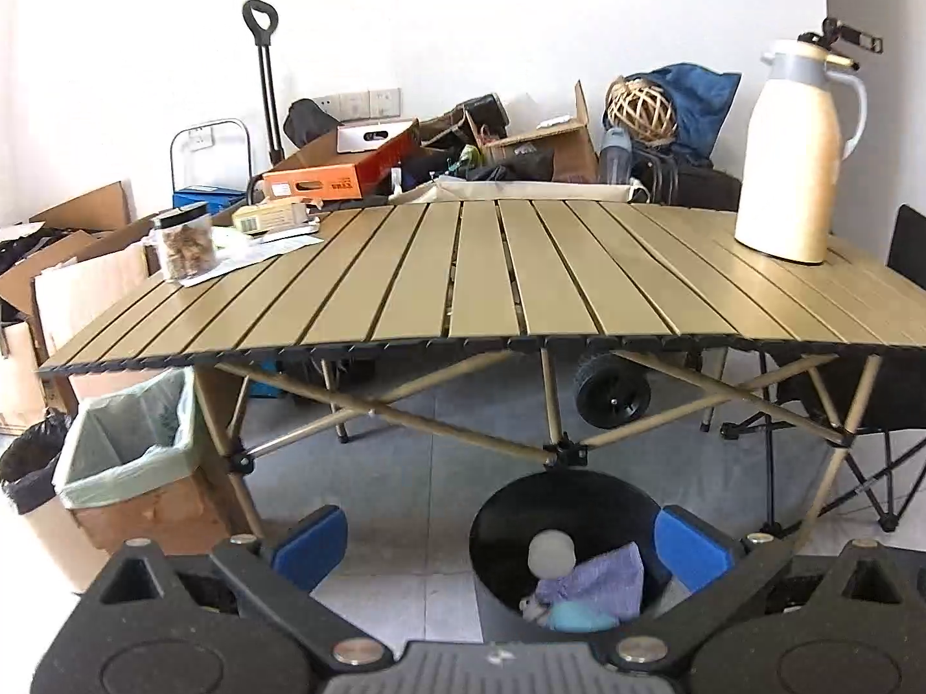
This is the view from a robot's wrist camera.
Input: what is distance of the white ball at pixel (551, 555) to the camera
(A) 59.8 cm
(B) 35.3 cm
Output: (A)
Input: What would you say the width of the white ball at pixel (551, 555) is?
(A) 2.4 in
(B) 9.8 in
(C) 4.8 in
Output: (A)
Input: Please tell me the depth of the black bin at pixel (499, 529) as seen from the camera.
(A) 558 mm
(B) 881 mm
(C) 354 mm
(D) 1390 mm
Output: (A)
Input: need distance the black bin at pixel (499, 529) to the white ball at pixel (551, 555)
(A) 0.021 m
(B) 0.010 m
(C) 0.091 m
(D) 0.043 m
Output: (C)
